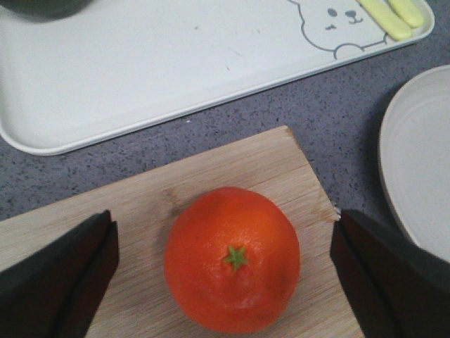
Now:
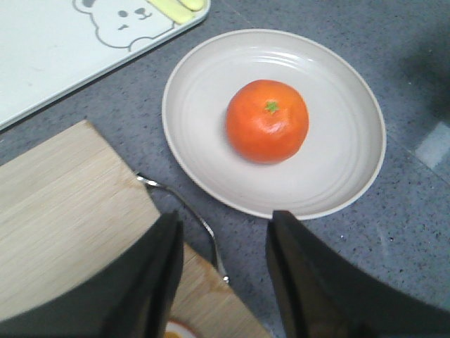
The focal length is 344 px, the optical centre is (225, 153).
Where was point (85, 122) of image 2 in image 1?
[286, 128]
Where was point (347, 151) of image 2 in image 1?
out of view
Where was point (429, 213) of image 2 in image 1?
out of view
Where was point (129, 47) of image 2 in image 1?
[334, 51]
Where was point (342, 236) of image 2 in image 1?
out of view
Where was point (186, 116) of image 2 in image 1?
[391, 150]
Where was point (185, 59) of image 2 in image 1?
[410, 84]
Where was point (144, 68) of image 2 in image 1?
[346, 79]
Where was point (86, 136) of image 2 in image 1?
[285, 145]
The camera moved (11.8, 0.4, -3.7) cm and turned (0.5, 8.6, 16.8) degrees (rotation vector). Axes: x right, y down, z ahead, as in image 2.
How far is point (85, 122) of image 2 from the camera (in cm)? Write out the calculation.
Match in image 1: (286, 128)
Lens distortion: small
With the camera's turn undone = (286, 128) rotated by (-0.5, -8.6, -16.8) degrees = (225, 122)
Parallax in x = 225 - 85 = 140 px
Pixels from centre = 225 - 225 = 0 px
Depth = (focal length * move right - pixels from centre * move ahead) / parallax = (344 * 11.8 - 0 * (-3.7)) / 140 = (4059.2 - 0) / 140 = 4059.2 / 140 = 29.0 cm
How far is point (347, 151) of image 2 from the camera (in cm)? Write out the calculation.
Match in image 1: out of view, so can't triangulate
Depth: about 32.6 cm
